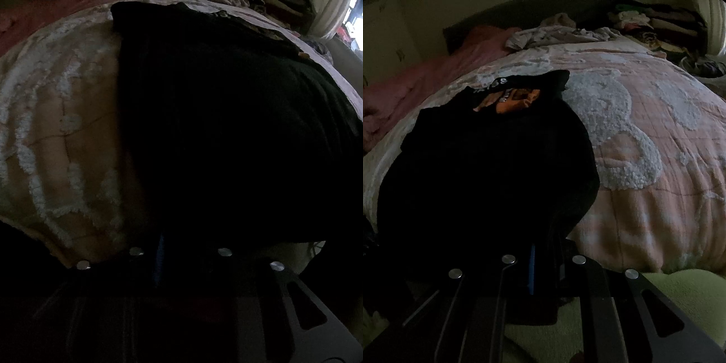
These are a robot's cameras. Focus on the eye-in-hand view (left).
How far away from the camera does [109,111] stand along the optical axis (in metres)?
0.106

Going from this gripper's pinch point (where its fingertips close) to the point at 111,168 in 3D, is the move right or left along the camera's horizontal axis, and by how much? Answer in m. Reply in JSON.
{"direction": "left", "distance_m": 0.043}

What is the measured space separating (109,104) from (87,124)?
0.022 metres

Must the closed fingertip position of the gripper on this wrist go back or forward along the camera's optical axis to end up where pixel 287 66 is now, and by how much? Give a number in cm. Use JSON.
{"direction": "forward", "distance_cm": 2.3}

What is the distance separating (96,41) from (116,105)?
5.45 inches

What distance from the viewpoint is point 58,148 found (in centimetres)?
9.7

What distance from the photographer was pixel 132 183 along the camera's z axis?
0.110m

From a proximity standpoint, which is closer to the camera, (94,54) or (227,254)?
(227,254)

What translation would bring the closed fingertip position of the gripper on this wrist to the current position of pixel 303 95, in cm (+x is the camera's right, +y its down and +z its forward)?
(13.8, -12.7, 0.7)

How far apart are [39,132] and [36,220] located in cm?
6.6

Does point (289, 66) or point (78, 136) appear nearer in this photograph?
point (78, 136)

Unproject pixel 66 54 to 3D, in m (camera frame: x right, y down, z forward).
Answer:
(-0.138, -0.152, 0.127)

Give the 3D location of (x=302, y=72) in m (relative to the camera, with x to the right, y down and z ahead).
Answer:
(0.169, -0.149, 0.158)

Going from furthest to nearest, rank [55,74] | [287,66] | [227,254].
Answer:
[287,66] > [55,74] > [227,254]

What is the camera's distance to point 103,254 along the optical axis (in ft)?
0.337

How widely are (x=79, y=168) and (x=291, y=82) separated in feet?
0.728

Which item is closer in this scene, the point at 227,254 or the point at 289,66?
the point at 227,254

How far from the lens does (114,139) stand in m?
0.105

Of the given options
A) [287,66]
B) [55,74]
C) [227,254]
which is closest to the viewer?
[227,254]

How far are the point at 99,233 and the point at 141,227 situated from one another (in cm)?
3.0

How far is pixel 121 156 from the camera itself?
0.107m

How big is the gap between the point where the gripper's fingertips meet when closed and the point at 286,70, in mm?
211

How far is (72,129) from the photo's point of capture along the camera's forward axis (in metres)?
0.101

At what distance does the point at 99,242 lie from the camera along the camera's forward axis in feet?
0.337

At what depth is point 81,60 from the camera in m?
0.117

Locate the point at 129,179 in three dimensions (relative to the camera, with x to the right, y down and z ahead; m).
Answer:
(-0.034, -0.001, 0.109)

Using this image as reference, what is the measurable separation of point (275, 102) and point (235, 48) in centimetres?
8.8
